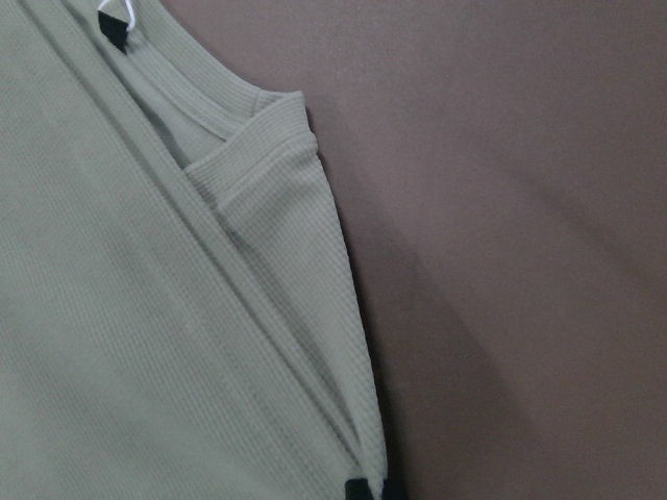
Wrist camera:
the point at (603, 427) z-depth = 161 millimeters
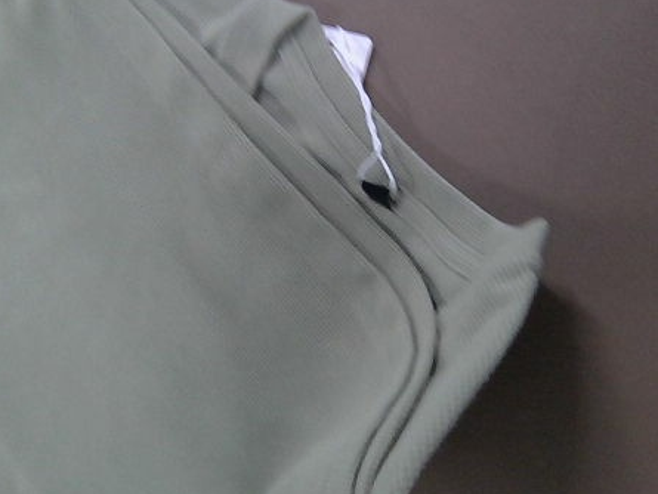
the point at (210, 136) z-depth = 340 millimeters
